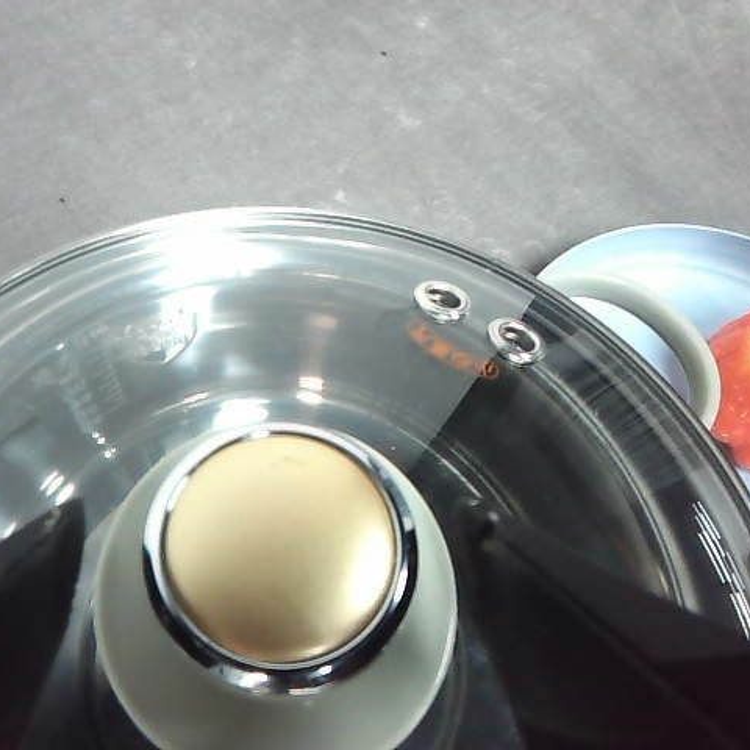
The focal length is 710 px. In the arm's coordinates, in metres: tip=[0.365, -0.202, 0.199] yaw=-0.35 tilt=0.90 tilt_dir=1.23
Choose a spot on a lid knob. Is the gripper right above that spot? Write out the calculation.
Lid knob: at (280, 547)
Going straight down, the gripper lands at: (270, 519)
Gap right in the picture ≈ 0.002 m
Gap up in the picture ≈ -0.008 m
Picture right, in the arm's axes = (cos(yaw), sin(yaw)) = (cos(-0.35), sin(-0.35)) = (0.939, -0.343)
Picture up, in the arm's axes = (-sin(yaw), cos(yaw)) = (0.343, 0.939)
Move = gap right * picture right + gap up * picture up = 0.002 * (0.939, -0.343) + (-0.008) * (0.343, 0.939) = (-0.001, -0.008) m
Target = tip + move = (0.365, -0.202) + (-0.001, -0.008) = (0.364, -0.210) m
Length of the move = sqrt((-0.001)^2 + (-0.008)^2) = 0.008 m
Lined up (within 0.02 m)? 0.008 < 0.02, so yes
